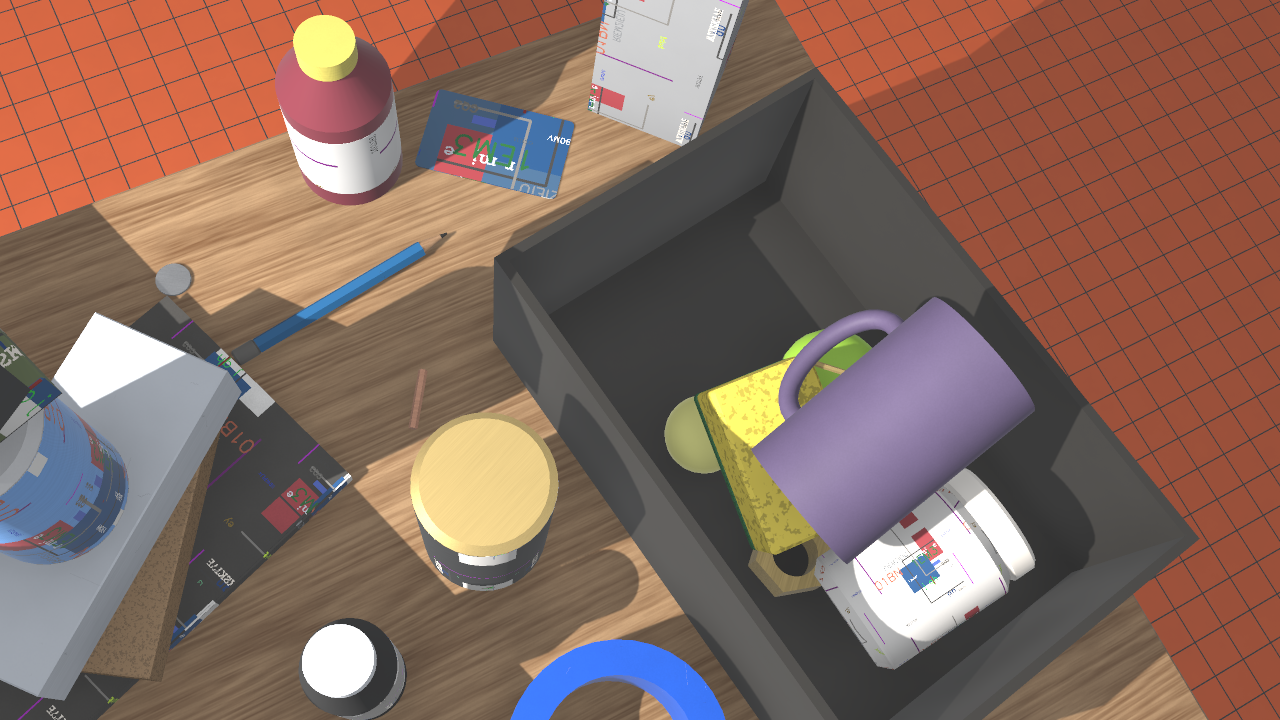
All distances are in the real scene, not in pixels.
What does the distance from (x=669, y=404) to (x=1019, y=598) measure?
22.3 cm

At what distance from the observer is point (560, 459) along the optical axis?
0.665 meters

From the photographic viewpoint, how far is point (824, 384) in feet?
2.078

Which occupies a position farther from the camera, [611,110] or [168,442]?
[611,110]

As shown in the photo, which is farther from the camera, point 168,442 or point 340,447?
point 340,447

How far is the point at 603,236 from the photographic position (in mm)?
628

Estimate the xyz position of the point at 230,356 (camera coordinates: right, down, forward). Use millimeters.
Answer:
(-226, -2, 661)

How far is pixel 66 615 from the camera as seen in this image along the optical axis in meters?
0.542

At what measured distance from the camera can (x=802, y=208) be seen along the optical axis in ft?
2.333

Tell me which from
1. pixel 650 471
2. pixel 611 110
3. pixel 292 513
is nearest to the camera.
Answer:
pixel 650 471

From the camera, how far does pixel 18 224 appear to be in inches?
61.32

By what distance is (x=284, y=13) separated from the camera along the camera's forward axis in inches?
67.00

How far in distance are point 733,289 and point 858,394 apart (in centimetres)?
18.9

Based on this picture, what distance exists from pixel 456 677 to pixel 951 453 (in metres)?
0.280

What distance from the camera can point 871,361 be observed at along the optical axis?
540 mm

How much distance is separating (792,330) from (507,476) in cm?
23.5

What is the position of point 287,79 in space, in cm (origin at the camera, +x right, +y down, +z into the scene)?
(-18.0, -14.3, 61.1)

